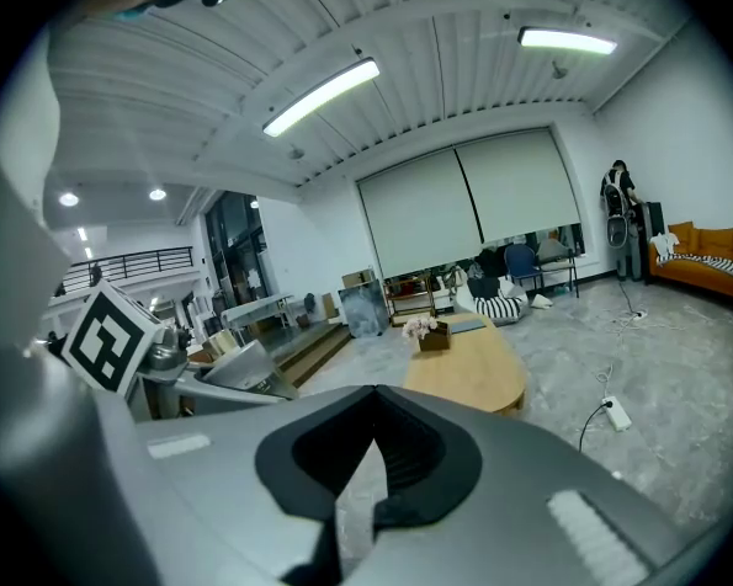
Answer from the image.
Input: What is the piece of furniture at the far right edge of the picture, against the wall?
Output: It is an orange sofa.
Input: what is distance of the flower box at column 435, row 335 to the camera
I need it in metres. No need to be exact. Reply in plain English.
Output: Along the camera's viewing axis, the flower box at column 435, row 335 is 0.9 meters out.
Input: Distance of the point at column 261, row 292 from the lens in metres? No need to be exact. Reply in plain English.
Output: Measured from the camera, the point at column 261, row 292 is 4.6 meters away.
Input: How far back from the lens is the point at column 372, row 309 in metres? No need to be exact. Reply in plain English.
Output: Seen from the camera, the point at column 372, row 309 lies at a depth of 2.6 meters.
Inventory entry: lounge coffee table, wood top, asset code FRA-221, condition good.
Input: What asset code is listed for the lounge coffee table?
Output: The asset code listed is FRA-221.
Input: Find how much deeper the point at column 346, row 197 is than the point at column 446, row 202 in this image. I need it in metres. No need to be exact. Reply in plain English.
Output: The distance from the camera to the point at column 346, row 197 exceeds that to the point at column 446, row 202 by 0.5 meters.
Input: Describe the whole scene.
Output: This is a large indoor room with white walls, a ribbed white ceiling with bright lights, and a grey floor. There is a wooden table in the middle, with seating and assorted items near a window covered by pale blinds, and a person stands near the wall on the right. A gripper fills the bottom of the view, and a black and white square marker is on the left.
